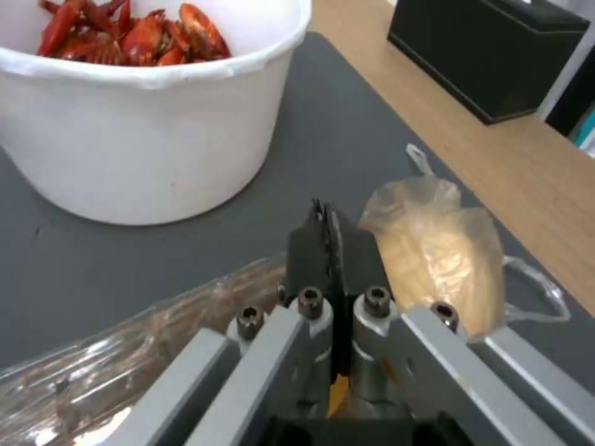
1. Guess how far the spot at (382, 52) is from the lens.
~44.2 centimeters
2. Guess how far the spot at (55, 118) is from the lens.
~13.4 centimeters
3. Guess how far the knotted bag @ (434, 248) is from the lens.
~15.7 centimeters
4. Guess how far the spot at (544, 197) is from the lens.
~29.9 centimeters
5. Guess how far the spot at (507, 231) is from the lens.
~25.6 centimeters
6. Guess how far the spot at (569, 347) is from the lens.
~20.0 centimeters
